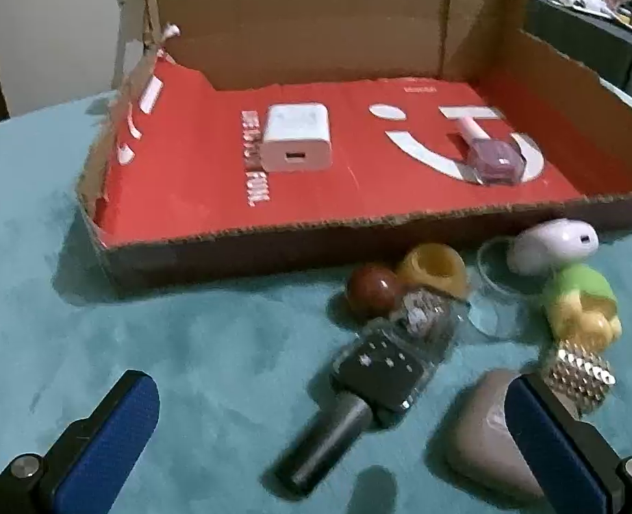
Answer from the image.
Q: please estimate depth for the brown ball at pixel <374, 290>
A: Its depth is about 18.0 cm.
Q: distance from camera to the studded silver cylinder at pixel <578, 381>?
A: About 14.5 cm.
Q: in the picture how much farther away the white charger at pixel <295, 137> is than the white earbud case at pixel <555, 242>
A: Just about 8.1 cm.
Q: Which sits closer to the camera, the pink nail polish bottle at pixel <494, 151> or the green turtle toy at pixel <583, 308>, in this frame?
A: The green turtle toy, by the look of it.
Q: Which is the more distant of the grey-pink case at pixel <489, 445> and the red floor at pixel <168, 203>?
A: The more distant is the red floor.
